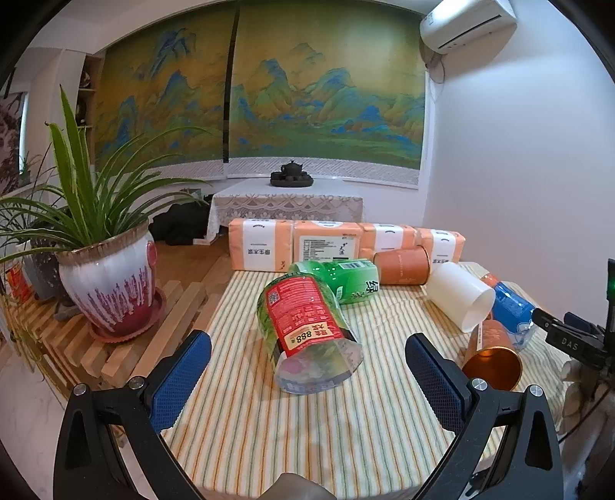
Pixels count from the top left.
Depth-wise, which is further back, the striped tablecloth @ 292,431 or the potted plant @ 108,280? The potted plant.
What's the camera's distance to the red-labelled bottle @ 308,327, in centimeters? 18.2 cm.
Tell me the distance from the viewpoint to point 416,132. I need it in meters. 1.504 m.
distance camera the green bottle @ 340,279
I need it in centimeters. 30.9 cm.
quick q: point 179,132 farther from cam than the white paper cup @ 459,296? Yes.
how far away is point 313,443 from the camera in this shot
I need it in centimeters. 15.6 cm.
